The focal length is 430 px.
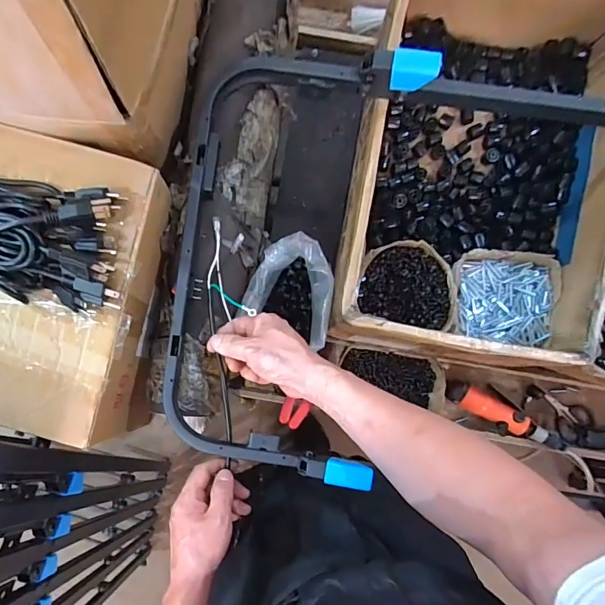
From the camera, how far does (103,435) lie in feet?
1.633

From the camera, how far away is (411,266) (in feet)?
2.394

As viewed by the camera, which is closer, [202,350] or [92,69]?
[92,69]

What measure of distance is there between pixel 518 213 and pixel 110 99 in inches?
25.26

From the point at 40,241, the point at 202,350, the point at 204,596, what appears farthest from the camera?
the point at 202,350

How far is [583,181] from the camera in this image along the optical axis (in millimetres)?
783

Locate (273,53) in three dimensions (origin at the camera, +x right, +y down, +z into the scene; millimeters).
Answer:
(-45, -309, 634)

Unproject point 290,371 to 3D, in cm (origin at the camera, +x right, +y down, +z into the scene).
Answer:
(-1.6, 8.3, 47.6)

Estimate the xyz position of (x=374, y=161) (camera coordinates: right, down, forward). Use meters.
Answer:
(0.088, -0.173, 0.629)

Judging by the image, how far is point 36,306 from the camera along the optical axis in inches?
19.04

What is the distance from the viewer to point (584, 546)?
312 mm

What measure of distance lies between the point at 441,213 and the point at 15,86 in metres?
0.621

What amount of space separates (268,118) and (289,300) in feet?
0.828

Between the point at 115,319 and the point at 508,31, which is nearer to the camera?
the point at 115,319

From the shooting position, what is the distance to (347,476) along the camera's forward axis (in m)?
0.478

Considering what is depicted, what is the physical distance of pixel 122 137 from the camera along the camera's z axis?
535mm

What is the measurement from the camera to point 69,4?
366 millimetres

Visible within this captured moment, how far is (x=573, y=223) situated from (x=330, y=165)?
0.403 m

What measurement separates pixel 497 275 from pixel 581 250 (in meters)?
0.112

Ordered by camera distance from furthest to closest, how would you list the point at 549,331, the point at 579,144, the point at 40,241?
1. the point at 579,144
2. the point at 549,331
3. the point at 40,241

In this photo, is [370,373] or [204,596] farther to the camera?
[370,373]

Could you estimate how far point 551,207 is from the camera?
0.789 m

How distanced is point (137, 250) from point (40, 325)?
14.5 cm
